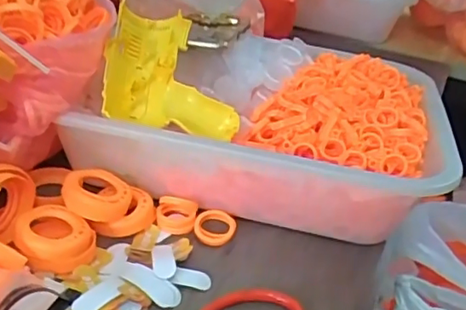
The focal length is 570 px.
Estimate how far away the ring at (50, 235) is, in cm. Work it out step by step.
Opposite edges: (13, 239), (96, 239)
Actual size ≈ 6.5 cm
Size in the image = 96 - 13 = 83 px
Distance = focal length × actual size / size in the image = 570 × 6.5 / 83 = 44.6 cm
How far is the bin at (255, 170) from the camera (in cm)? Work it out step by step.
Opposite edges: (71, 112), (444, 193)
Actual size ≈ 38.0 cm
Size in the image = √((444 - 71)² + (193 - 112)²) = 382 px
Distance = focal length × actual size / size in the image = 570 × 38.0 / 382 = 56.7 cm
